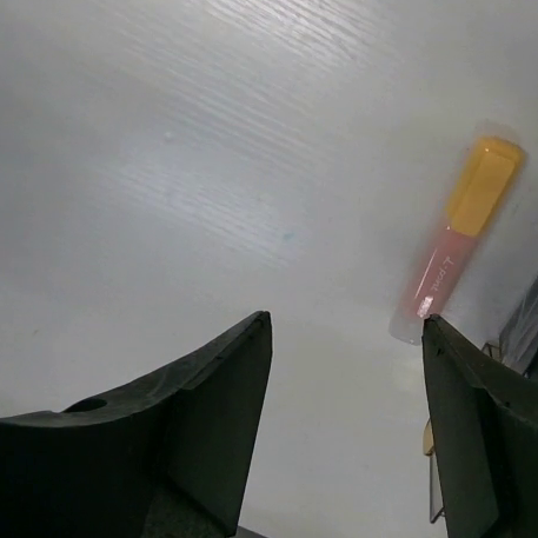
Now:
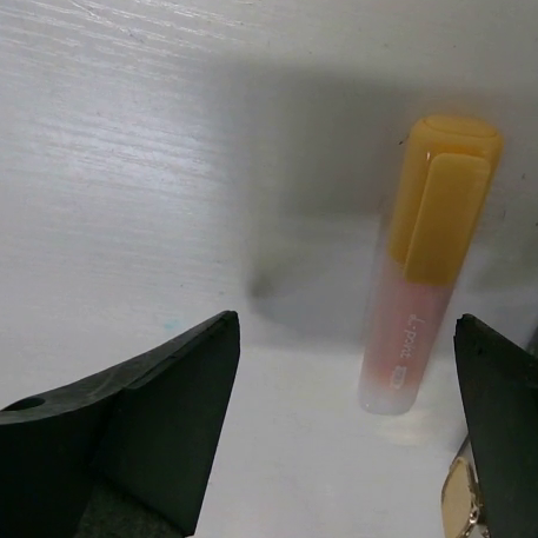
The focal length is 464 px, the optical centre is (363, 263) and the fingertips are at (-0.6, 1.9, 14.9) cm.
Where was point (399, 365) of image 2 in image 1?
[428, 296]
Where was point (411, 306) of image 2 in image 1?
[448, 249]
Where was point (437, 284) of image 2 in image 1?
[469, 235]
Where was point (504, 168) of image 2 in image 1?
[522, 176]
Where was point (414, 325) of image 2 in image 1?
[446, 265]
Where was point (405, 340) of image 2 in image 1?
[437, 276]
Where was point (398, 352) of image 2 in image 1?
[430, 286]
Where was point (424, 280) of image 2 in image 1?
[461, 231]
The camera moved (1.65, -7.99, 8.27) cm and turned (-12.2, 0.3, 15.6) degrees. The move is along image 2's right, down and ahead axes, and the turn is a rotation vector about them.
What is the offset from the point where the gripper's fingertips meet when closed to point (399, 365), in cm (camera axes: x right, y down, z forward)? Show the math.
Match in image 1: (428, 296)
Lens distortion: small
Corrected for the turn = (428, 296) rotated by (12.2, -0.3, -15.6) degrees = (419, 179)
Disparity in y = 179 - 365 = -186 px
Pixels from centre = 179 - 263 = -84 px
Depth = (focal length * move down - pixels from centre * move ahead) / disparity = (464 * (-7.99) - (-84) * 8.27) / (-186) = (-3707.36 - (-694.68)) / (-186) = -3012.68 / (-186) = 16.2 cm
Right of the camera = (x - centre x) * depth / focal length = (399 - 363) * 16.2 / 464 = 1.3 cm
Down from the camera = (y - centre y) * depth / focal length = (365 - 263) * 16.2 / 464 = 3.6 cm
From the fingertips = (right, down, depth) - fingertips = (1.3, 3.6, 16.2) - (-0.6, 1.9, 14.9) = (1.9, 1.7, 1.3) cm
Between the fingers? no
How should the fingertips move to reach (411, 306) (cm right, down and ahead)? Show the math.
Match in image 1: (448, 249)
Lens distortion: small
Corrected for the turn = (448, 249) rotated by (12.2, -0.3, -15.6) degrees = (428, 126)
Disparity in y = 126 - 306 = -180 px
Pixels from centre = 126 - 263 = -137 px
Depth = (focal length * move down - pixels from centre * move ahead) / disparity = (464 * (-7.99) - (-137) * 8.27) / (-180) = (-3707.36 - (-1132.99)) / (-180) = -2574.37 / (-180) = 14.3 cm
Right of the camera = (x - centre x) * depth / focal length = (411 - 363) * 14.3 / 464 = 1.5 cm
Down from the camera = (y - centre y) * depth / focal length = (306 - 263) * 14.3 / 464 = 1.3 cm
From the fingertips = (right, down, depth) - fingertips = (1.5, 1.3, 14.3) - (-0.6, 1.9, 14.9) = (2.1, -0.6, -0.6) cm
Between the fingers? maybe
